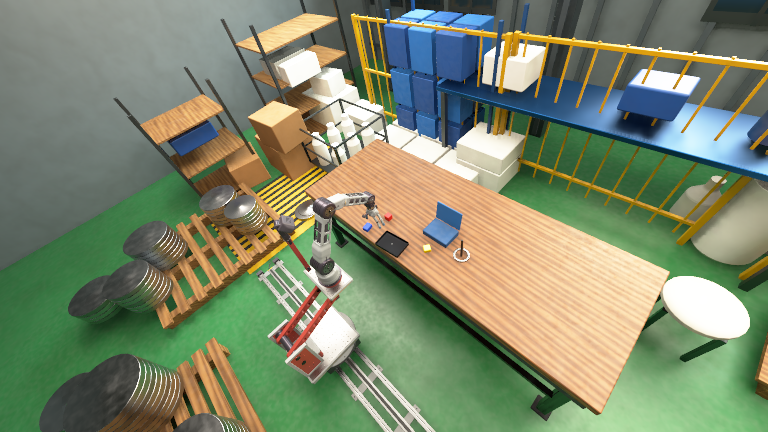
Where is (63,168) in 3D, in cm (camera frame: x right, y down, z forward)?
(-450.8, -66.8, 410.5)

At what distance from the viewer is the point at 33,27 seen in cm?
339.2

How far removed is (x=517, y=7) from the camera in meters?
4.10

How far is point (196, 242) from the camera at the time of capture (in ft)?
12.62

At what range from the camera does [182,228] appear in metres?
3.82

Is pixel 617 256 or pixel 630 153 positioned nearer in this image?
pixel 617 256

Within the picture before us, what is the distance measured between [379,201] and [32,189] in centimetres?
497.8

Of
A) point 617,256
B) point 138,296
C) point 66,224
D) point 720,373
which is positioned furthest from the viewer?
point 66,224

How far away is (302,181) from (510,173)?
283.0 cm

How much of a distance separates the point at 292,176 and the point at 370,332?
8.512 ft

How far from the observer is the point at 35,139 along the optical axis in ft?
12.46

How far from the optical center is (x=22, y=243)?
4.17 metres

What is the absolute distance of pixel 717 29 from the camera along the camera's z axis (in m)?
2.99

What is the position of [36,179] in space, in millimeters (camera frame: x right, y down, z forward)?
(-4728, -497, 3971)

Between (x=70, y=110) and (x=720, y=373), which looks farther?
(x=70, y=110)

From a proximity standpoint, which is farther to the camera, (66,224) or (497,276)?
(66,224)

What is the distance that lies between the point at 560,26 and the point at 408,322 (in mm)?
3402

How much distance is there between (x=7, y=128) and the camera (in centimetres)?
359.8

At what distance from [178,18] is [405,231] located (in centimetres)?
473.9

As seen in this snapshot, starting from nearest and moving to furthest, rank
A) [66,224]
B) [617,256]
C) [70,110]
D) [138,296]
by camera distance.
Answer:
[617,256] < [138,296] < [70,110] < [66,224]

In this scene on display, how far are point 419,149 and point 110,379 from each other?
3.73m

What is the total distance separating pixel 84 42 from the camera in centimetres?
371.2

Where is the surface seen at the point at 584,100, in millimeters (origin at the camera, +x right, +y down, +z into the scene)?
(1853, -1067, 2697)
